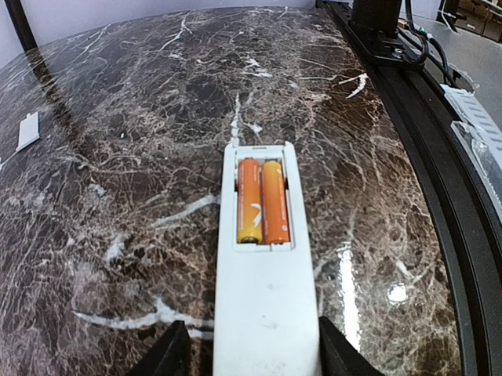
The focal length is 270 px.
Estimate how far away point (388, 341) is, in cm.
8.9
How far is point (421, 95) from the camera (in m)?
0.20
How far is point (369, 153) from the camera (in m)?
0.16
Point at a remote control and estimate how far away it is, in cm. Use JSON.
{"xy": [263, 312], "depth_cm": 8.3}
